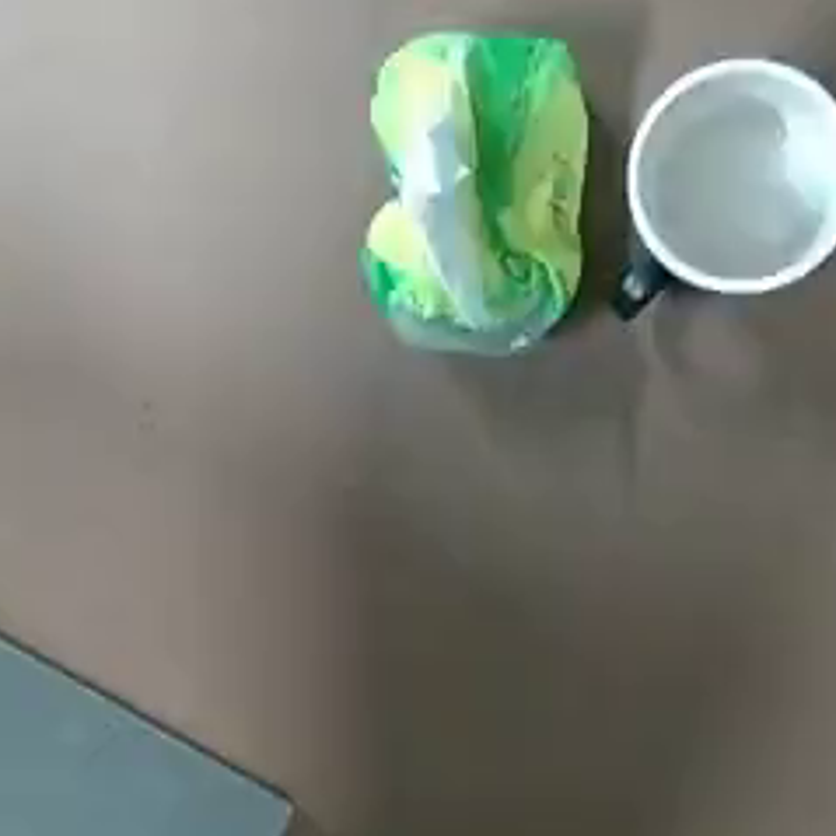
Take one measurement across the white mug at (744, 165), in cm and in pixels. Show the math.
True size: about 10.5 cm
Endpoints: (734, 290), (753, 56)
Apparent size = sqrt((753 - 734)^2 + (290 - 56)^2) = 235 px
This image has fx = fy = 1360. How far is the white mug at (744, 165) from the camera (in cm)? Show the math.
Depth = focal length * true size / apparent size = 1360 * 10.5 / 235 = 60.8 cm
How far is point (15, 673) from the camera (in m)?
0.673
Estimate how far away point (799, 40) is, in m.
0.631
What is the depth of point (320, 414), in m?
0.673
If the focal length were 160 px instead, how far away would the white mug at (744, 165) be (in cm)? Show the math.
Depth = focal length * true size / apparent size = 160 * 10.5 / 235 = 7.1 cm
